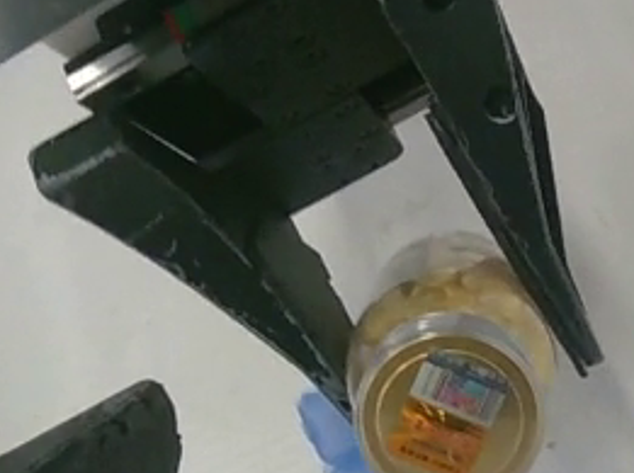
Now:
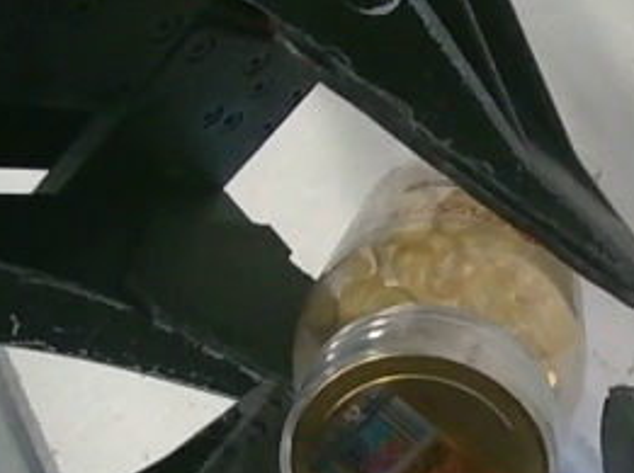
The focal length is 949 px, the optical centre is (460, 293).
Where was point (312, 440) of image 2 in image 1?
moved
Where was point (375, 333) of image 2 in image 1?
moved
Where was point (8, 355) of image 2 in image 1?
out of view
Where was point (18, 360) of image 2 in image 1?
out of view
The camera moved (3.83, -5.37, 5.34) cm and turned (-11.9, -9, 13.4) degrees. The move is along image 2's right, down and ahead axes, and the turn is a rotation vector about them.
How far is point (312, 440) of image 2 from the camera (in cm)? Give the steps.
Match in image 1: it moved, so can't triangulate
Depth: about 13.2 cm
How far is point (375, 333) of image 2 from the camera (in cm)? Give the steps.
Match in image 1: it moved, so can't triangulate
Depth: about 13.2 cm
